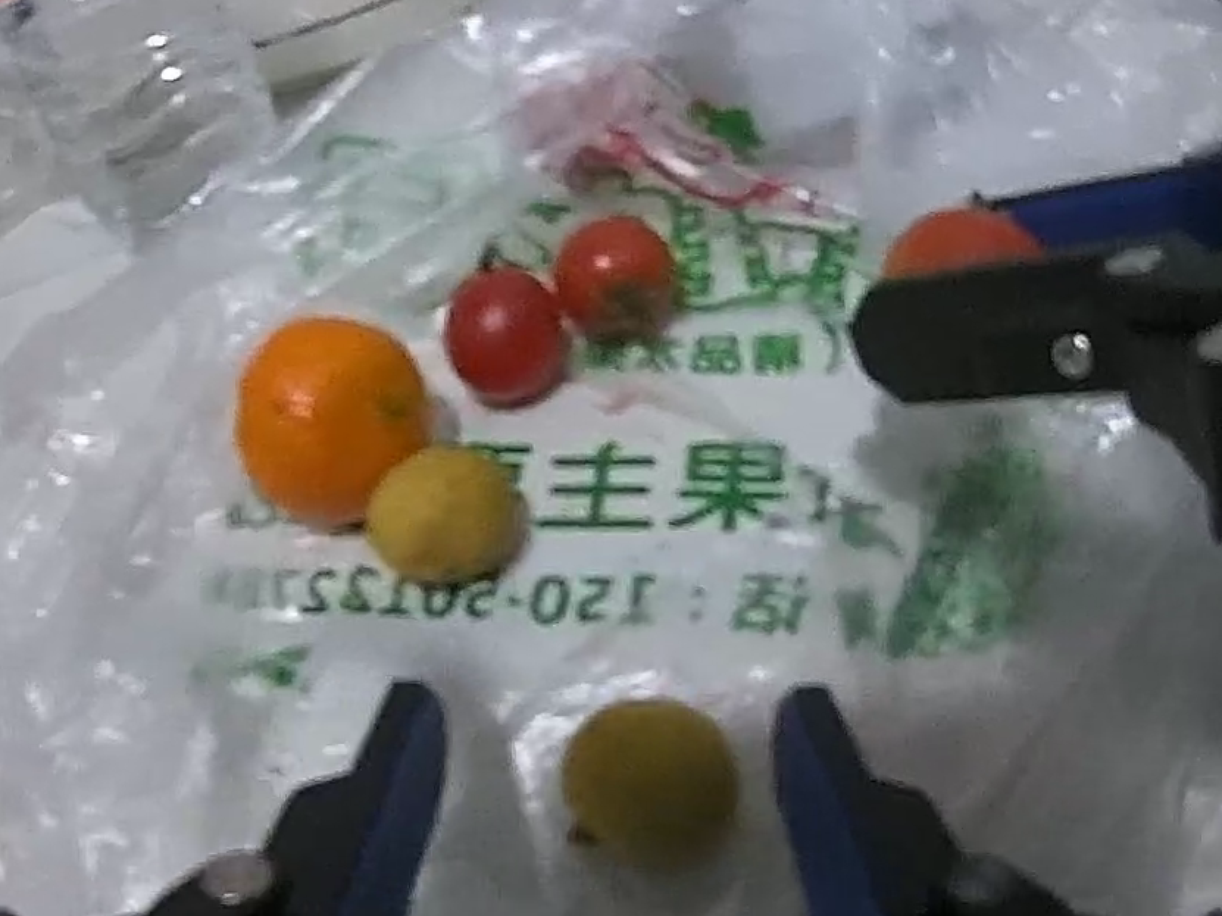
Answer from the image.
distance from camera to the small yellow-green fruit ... 11.9 centimetres.
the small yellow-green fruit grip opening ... 2.6 centimetres.
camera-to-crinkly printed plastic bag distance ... 17.1 centimetres.
